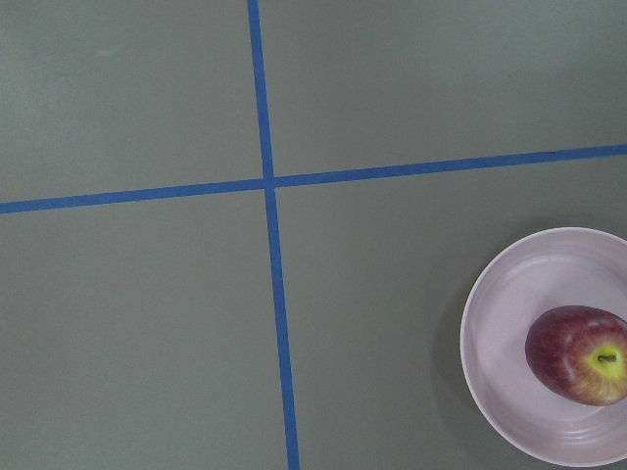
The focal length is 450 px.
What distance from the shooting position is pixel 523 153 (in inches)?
17.04

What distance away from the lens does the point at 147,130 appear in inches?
17.20

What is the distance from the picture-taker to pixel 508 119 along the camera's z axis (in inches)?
17.15

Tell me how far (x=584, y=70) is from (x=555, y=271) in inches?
7.86

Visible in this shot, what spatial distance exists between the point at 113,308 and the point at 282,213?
0.18 m

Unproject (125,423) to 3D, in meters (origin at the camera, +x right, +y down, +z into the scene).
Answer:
(-0.170, 0.170, 0.413)

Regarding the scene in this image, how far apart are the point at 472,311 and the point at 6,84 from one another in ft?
1.62

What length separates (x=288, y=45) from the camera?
444 millimetres

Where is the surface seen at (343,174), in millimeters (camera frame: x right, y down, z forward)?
(28, -59, 432)

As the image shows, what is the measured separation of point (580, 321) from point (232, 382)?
29.7 centimetres

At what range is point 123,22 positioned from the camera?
44.7 cm

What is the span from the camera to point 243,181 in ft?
1.42

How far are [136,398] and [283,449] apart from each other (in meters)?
0.14

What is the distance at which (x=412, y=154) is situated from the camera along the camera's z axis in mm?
433

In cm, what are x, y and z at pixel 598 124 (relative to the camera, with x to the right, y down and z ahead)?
(27.3, -10.8, 43.5)

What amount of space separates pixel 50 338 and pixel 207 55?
0.31 metres

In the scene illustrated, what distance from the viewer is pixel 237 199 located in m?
0.43

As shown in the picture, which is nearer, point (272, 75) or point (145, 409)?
point (145, 409)

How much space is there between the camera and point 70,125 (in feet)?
1.44

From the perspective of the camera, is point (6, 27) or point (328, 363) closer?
point (328, 363)

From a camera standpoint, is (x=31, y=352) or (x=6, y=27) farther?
(x=6, y=27)
